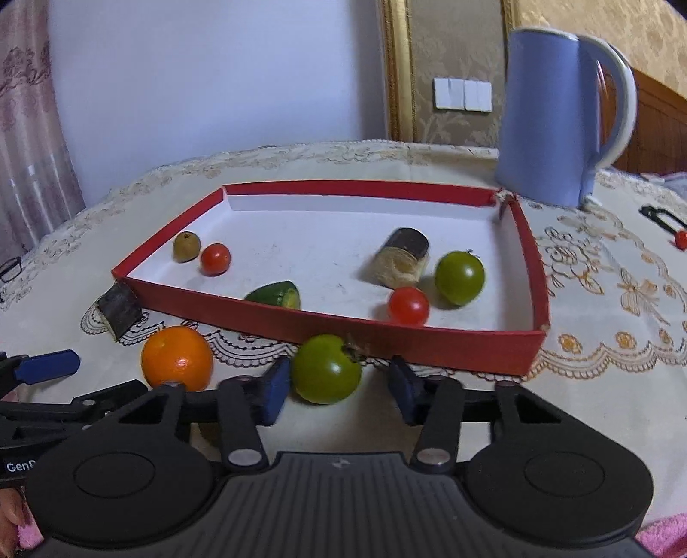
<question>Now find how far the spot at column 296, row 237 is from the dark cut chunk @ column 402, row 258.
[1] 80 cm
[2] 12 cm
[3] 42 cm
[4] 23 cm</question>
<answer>[2] 12 cm</answer>
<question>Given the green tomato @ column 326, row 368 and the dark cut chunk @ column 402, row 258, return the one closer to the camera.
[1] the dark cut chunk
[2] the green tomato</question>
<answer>[2] the green tomato</answer>
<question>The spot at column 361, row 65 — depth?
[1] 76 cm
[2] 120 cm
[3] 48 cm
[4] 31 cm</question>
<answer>[1] 76 cm</answer>
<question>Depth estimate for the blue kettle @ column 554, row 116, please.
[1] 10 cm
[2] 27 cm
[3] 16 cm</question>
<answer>[2] 27 cm</answer>
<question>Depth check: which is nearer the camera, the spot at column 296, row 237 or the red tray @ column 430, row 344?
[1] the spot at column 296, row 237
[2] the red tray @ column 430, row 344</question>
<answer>[2] the red tray @ column 430, row 344</answer>
